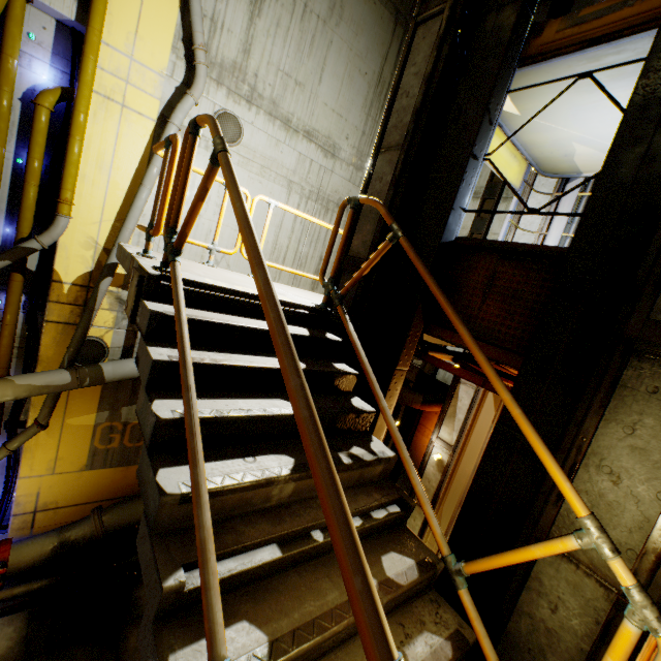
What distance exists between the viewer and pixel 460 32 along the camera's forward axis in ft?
12.1

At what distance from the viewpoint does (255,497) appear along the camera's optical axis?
2152 mm

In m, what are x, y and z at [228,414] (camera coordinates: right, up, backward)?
(-0.71, -0.59, -2.32)

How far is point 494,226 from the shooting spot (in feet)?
31.9

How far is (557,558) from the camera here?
2279 millimetres

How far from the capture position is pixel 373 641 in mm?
808

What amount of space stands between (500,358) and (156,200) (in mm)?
4099

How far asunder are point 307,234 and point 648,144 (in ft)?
29.4

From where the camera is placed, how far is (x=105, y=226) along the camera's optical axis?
7.56m

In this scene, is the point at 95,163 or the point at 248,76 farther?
the point at 248,76

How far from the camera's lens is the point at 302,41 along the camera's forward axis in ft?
29.0

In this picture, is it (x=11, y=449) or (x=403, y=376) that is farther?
(x=11, y=449)

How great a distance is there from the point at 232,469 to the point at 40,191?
27.6 ft

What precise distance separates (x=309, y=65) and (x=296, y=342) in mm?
9392

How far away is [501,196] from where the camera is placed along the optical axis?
9.66 metres

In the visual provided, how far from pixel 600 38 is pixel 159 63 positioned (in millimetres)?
8136

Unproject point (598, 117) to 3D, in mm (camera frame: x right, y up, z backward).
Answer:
(3377, 2687, -4164)

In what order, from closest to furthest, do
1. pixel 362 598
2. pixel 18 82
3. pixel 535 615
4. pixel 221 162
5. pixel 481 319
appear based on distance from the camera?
1. pixel 362 598
2. pixel 221 162
3. pixel 535 615
4. pixel 481 319
5. pixel 18 82

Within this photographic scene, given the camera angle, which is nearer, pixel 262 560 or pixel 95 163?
pixel 262 560

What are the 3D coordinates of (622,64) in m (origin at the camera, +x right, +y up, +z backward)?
(2.62, 2.39, -2.97)

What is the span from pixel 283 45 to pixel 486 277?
895 cm

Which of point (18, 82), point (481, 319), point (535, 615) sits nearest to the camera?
point (535, 615)

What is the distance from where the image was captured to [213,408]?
92.0 inches
